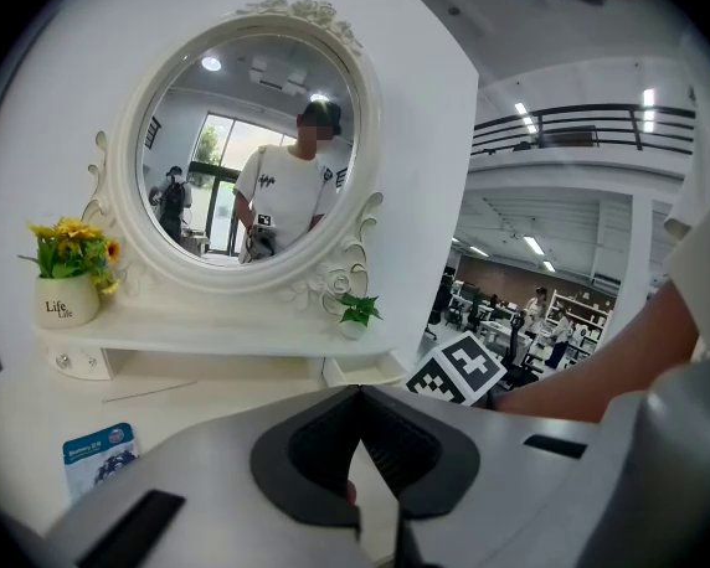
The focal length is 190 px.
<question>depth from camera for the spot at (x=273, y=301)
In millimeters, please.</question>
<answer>374 millimeters</answer>
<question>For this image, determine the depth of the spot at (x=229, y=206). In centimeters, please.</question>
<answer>31.4 centimeters</answer>
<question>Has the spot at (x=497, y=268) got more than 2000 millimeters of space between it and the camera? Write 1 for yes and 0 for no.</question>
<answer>1</answer>
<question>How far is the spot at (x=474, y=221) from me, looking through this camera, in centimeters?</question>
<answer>360.3 centimeters</answer>
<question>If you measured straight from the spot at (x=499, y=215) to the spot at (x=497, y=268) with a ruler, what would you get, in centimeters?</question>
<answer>194.6 centimeters</answer>
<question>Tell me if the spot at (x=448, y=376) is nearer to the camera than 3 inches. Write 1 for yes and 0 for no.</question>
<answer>0</answer>
